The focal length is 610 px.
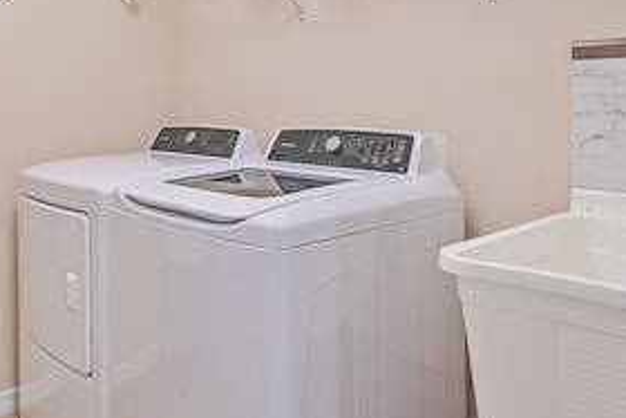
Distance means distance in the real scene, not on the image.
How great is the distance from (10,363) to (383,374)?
5.00 feet

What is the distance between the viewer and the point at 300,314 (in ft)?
3.97

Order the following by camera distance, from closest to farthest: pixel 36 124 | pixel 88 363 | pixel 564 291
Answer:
1. pixel 564 291
2. pixel 88 363
3. pixel 36 124

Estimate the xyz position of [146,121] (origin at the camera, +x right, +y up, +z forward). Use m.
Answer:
(-0.72, 0.38, 2.52)

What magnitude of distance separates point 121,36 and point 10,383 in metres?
1.39

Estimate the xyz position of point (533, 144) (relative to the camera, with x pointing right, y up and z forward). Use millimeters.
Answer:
(520, 170, 1555)

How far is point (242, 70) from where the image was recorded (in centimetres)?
226

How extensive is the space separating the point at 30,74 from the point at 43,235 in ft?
2.26

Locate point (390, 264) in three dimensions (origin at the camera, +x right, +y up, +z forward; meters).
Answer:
(0.16, -0.11, 1.41)

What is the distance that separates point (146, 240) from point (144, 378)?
33 cm

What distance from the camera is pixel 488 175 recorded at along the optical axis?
1.64m

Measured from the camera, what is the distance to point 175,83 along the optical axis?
2600mm

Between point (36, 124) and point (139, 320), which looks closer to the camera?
point (139, 320)

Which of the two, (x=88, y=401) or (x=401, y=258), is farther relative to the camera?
(x=88, y=401)

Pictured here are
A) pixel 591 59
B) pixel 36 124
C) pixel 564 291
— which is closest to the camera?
pixel 564 291

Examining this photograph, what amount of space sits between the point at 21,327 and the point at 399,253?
1.39 metres

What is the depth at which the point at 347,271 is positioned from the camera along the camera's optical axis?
130 centimetres

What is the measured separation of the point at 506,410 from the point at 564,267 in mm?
398

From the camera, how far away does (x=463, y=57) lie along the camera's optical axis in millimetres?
1637

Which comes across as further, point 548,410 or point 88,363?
point 88,363

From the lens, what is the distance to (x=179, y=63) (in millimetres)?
2569

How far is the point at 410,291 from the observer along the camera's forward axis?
1468mm

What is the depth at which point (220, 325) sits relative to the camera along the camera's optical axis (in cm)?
126
